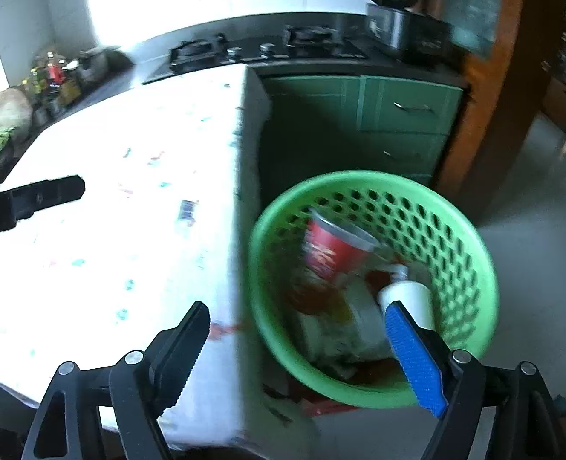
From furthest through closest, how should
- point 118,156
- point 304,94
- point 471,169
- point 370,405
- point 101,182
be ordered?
point 471,169, point 304,94, point 118,156, point 101,182, point 370,405

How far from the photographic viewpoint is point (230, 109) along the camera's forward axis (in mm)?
432

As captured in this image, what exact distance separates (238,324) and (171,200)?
0.17 metres

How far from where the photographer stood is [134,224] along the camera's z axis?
0.28m

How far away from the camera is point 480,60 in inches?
22.29

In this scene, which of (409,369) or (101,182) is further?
(101,182)

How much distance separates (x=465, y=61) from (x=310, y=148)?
71.2 centimetres

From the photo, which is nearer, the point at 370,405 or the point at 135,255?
the point at 370,405

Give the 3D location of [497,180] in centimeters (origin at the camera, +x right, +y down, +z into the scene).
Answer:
(93.7, -22.8, 85.7)

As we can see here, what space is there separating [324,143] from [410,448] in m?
1.15

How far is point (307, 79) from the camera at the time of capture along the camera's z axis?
27.11 inches

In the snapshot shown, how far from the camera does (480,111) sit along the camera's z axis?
0.66 m

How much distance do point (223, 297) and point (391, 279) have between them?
8.72 inches

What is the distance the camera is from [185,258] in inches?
9.54

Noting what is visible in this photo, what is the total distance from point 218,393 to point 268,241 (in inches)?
6.39

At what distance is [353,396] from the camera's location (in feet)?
0.56

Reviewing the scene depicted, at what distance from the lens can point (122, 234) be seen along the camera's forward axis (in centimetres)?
26.8

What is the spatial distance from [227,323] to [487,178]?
1.17m

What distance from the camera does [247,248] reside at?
10.34 inches

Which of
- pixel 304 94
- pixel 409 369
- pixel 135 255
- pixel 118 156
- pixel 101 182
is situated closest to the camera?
pixel 409 369

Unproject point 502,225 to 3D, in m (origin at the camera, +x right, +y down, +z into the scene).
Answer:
(1.293, -0.034, 1.151)

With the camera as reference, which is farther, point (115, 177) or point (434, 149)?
point (434, 149)

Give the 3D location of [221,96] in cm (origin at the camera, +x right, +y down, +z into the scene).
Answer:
(-12.8, -27.1, 47.8)
